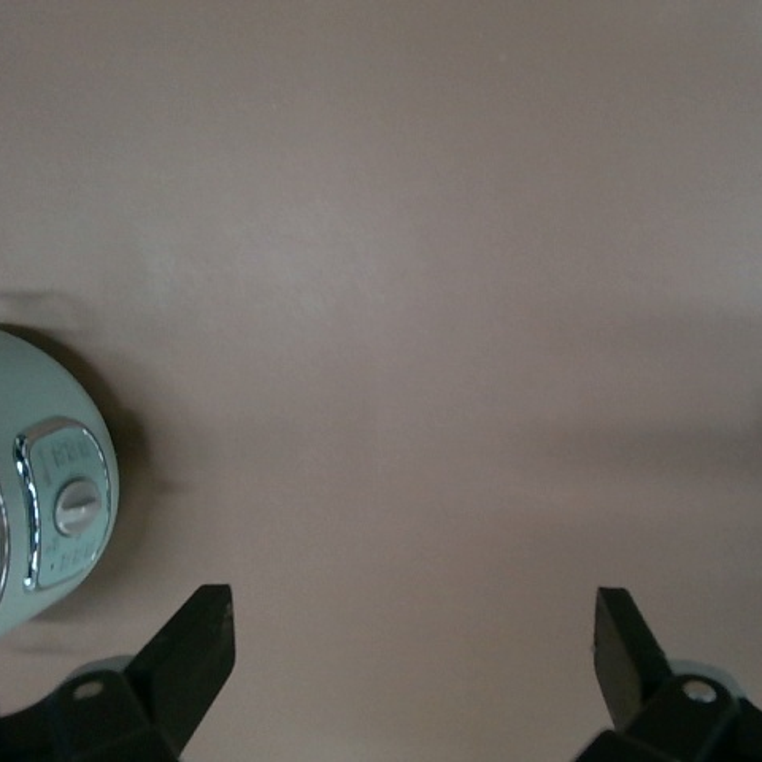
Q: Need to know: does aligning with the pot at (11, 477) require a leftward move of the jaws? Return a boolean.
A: True
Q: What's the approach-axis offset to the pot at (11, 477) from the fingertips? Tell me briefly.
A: Estimated 0.231 m.
